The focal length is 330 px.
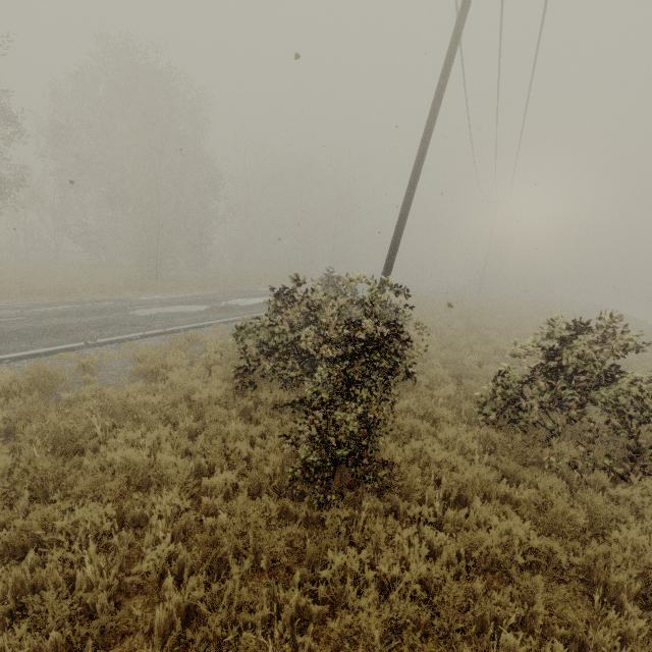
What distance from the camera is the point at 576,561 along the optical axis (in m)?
3.83

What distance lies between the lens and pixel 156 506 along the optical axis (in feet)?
13.1

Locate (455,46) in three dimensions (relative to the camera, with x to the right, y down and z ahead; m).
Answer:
(3.16, -6.80, 7.93)

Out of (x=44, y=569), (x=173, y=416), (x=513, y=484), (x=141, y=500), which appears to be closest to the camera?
(x=44, y=569)

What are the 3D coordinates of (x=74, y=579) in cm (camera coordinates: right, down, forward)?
(-269, 271, 349)

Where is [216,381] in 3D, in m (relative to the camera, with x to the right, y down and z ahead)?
(-2.52, 1.28, 7.50)

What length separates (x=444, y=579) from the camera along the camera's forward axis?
149 inches

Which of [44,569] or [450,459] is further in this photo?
[450,459]

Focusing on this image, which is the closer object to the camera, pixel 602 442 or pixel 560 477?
pixel 560 477

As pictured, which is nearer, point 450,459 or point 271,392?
point 450,459

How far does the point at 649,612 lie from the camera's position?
3.53 m

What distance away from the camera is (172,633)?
2.86 m

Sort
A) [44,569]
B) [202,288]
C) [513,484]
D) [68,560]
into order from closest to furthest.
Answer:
[44,569] < [68,560] < [513,484] < [202,288]

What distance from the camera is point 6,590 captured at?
314 cm

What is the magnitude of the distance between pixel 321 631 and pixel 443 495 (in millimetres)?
2685

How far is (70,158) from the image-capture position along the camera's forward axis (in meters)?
25.1

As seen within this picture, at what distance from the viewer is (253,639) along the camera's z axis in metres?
2.66

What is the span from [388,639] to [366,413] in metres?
2.36

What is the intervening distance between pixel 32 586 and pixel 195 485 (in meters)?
2.02
